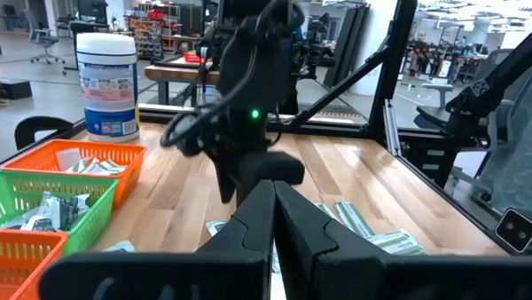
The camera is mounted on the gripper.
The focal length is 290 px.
### Does a forward move of 500 millimetres take the gripper's fingertips past the green basket @ (3, 194)?
[1] Yes [2] No
[1]

### In this image, should the gripper shift left or right to narrow the gap between itself and the green basket @ (3, 194)?
[1] right [2] left
[2]

### From the camera's viewpoint, is the gripper to the left of the orange basket @ (9, 255)?
[1] No [2] Yes
[1]

### Moving the gripper 50 millimetres ahead, are its fingertips carried past the orange basket @ (9, 255)?
[1] Yes [2] No
[2]

